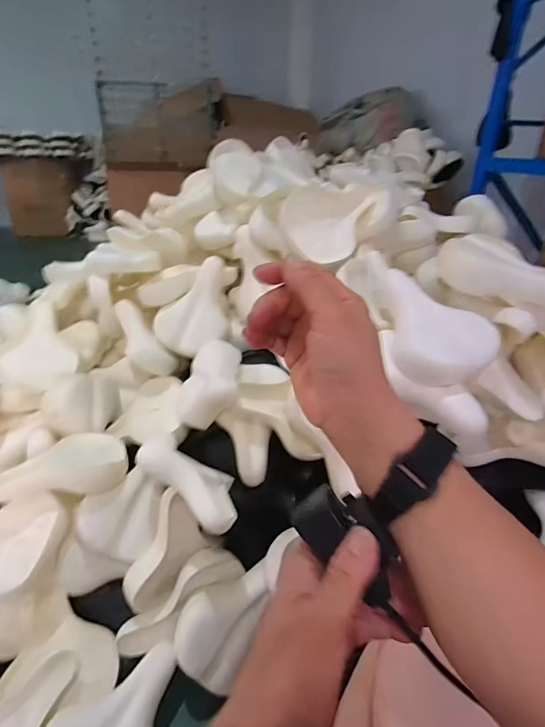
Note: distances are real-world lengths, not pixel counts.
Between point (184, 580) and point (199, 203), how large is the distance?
96.5 cm

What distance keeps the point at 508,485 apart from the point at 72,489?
86.3 centimetres

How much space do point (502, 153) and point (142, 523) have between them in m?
2.311

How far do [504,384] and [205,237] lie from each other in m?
0.845

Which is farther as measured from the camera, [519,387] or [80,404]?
[80,404]

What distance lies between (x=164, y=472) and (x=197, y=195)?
0.808 meters

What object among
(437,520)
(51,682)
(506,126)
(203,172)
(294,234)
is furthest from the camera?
(506,126)

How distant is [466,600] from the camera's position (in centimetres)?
21.3

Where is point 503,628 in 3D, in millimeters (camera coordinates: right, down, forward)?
(120, 137, 207)

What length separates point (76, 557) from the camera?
0.783 meters

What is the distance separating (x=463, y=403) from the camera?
2.125 ft

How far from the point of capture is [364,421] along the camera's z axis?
0.801 feet

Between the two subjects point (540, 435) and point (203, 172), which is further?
point (203, 172)

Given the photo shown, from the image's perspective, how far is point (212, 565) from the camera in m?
0.756

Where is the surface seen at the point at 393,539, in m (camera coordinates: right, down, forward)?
(0.073, 0.106, 0.241)

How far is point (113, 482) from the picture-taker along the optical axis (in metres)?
0.797

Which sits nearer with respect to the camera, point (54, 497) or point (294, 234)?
point (54, 497)

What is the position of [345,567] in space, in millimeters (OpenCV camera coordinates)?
(40, 113, 220)

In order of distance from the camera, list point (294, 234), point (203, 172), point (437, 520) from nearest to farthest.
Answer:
point (437, 520) → point (294, 234) → point (203, 172)

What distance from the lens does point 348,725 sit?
0.478 metres

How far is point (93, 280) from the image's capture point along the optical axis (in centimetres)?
104.9

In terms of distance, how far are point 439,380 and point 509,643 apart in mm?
532

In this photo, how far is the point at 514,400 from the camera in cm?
73.2
